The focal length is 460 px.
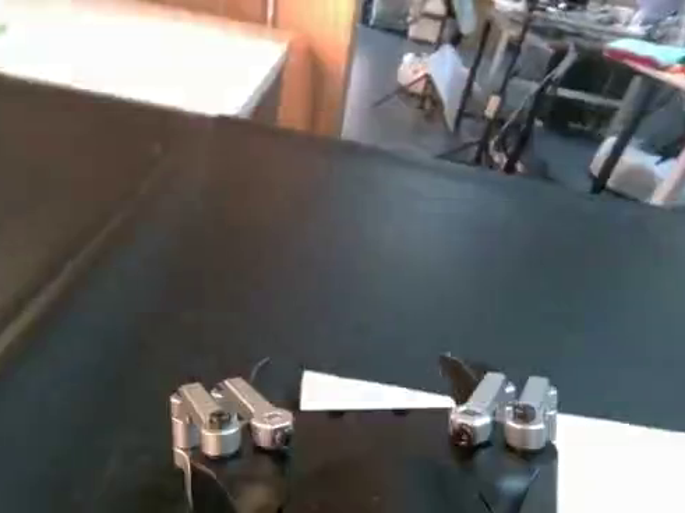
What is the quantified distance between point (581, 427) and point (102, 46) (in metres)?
0.825

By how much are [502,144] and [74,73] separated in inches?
87.70

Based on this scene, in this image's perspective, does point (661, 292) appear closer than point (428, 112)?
Yes

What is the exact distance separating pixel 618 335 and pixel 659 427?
0.082m

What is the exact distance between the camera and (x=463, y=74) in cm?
344.2

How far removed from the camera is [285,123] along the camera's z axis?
117.1 centimetres

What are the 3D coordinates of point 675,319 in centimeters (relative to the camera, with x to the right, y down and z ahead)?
(27.0, 5.1, 37.5)

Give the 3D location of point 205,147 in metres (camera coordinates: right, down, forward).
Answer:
(-0.146, -0.117, 0.489)

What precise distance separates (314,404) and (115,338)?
0.406 ft

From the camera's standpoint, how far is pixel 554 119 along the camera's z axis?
3862mm

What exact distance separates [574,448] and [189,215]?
31.8cm

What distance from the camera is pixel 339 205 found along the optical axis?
17.09 inches

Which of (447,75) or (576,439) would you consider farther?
(447,75)

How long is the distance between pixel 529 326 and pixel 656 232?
268mm

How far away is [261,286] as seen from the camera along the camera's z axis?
0.325 meters

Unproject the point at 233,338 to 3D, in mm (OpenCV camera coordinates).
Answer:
(-67, 50, 283)

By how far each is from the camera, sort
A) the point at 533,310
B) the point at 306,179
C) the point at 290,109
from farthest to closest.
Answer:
1. the point at 290,109
2. the point at 306,179
3. the point at 533,310

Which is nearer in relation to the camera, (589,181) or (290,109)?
(290,109)

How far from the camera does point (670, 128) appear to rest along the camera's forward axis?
8.944ft

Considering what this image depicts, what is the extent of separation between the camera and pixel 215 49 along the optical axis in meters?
0.818

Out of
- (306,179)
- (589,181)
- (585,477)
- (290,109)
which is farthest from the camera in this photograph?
(589,181)

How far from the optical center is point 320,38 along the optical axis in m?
1.001

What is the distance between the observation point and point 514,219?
1.544 feet
